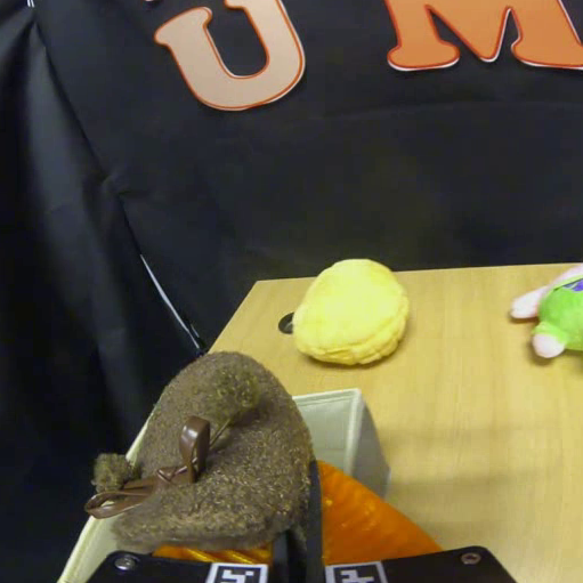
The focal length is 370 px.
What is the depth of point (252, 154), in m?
0.692
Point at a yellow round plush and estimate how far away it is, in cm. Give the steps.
Pixel: (351, 314)
Opposite edges: (307, 291), (400, 337)
Apparent size = sqrt((400 - 307)**2 + (337 - 291)**2) = 104 px
Actual size ~ 13.8 cm
Distance from the camera = focal length * actual size / apparent size = 370 * 13.8 / 104 = 49.1 cm
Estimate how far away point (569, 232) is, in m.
0.537
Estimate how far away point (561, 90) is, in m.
0.378
